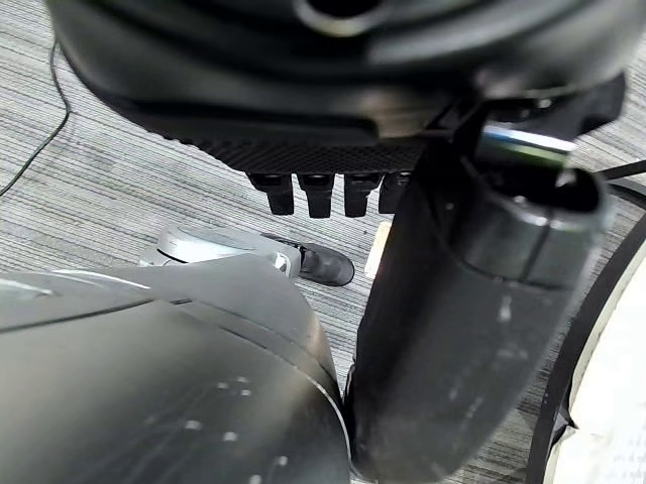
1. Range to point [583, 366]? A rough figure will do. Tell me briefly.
About 26 cm.
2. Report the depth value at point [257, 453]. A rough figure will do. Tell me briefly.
Maybe 6 cm.
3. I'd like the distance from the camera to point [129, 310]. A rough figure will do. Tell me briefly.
Roughly 7 cm from the viewpoint.
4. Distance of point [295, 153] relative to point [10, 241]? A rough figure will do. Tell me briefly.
75 cm or so.
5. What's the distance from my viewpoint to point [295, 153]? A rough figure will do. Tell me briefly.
Around 8 cm.
